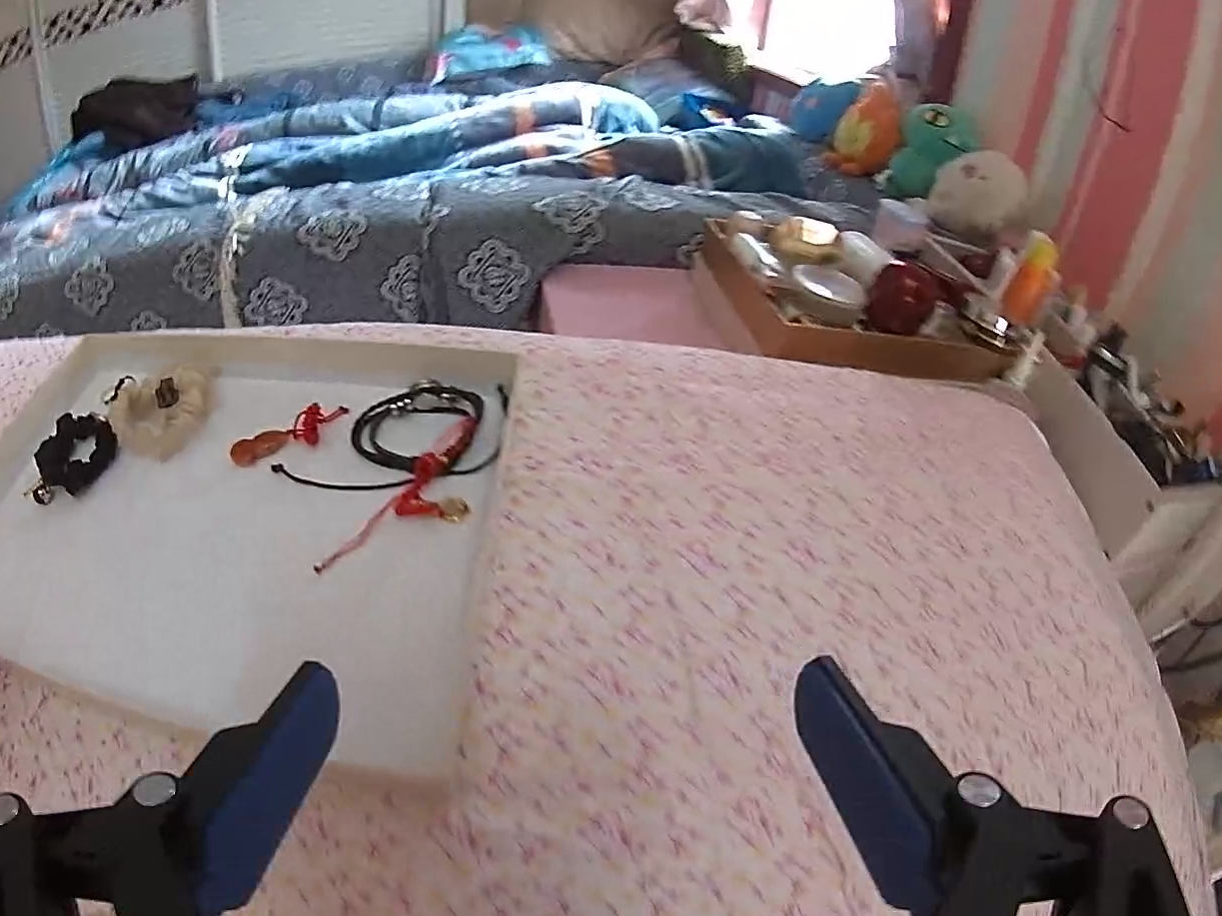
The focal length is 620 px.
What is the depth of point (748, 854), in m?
0.20
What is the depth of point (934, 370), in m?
0.52
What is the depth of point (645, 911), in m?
0.18
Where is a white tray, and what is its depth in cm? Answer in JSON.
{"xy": [164, 592], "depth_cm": 25.0}
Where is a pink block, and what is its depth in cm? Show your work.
Position in the image: (647, 304)
Edge pixels: (540, 294), (700, 309)
Apparent size = √((700 - 540)² + (309 - 294)²) = 161 px
True size ≈ 17.4 cm
Depth = focal length · true size / apparent size = 620 · 17.4 / 161 = 67.0 cm
